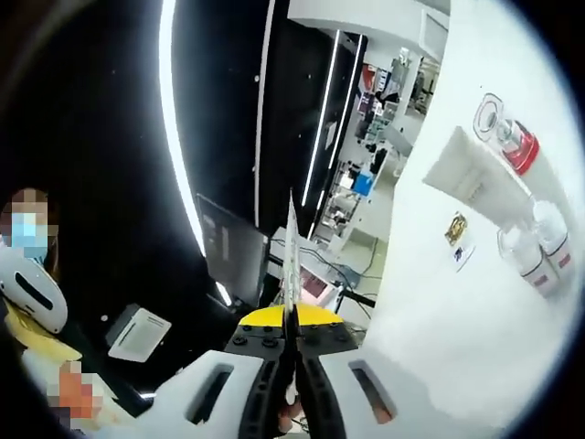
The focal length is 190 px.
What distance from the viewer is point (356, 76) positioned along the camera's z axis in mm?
4357

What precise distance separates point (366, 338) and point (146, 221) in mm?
2397

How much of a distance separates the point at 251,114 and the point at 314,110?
88.95 inches

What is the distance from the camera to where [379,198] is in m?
2.497

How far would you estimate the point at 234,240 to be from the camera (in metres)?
0.740

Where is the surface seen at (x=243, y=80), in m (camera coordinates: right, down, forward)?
(-0.611, -1.861, 2.043)

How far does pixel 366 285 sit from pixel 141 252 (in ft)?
11.910

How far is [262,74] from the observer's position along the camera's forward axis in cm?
204.4

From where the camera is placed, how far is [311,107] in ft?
12.929

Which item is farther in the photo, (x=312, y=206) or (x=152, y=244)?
(x=312, y=206)

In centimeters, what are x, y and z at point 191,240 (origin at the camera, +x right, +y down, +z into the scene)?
(-146.6, 29.4, 263.3)

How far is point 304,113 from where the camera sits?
383.7 cm

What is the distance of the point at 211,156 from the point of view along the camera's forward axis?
92.73 inches

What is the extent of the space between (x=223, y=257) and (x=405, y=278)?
2.508 ft

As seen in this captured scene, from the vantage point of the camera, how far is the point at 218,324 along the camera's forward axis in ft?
12.789

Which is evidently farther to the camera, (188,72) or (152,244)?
(152,244)

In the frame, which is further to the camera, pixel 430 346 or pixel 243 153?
pixel 243 153

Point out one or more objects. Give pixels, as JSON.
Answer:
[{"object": "white tube", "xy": [465, 174]}, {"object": "red-capped jar", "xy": [512, 142]}, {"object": "thin card", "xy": [291, 265]}]
